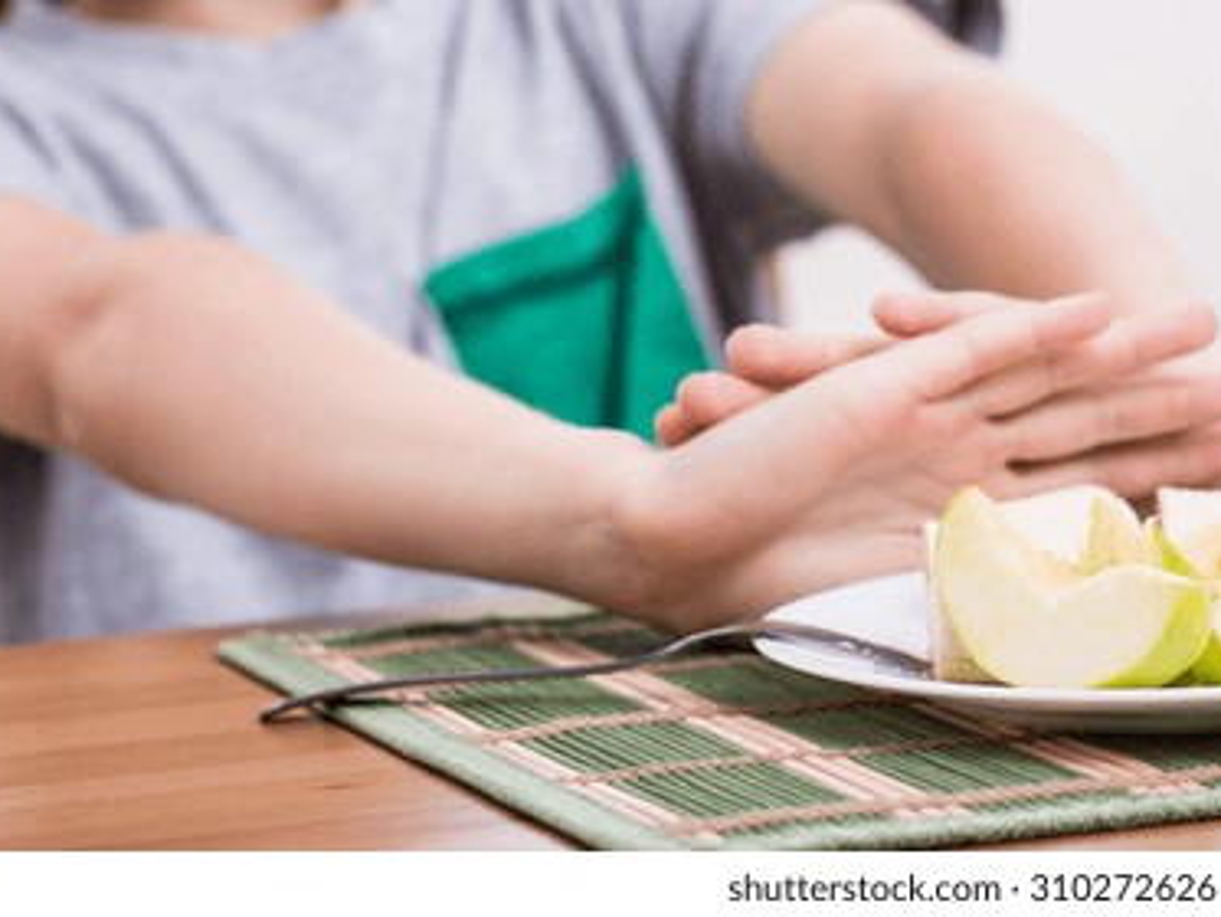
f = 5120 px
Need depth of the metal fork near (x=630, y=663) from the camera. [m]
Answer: 1.251 m.
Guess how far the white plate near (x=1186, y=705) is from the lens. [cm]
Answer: 111.8 cm.
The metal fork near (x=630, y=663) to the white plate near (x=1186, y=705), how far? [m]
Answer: 0.187 m.
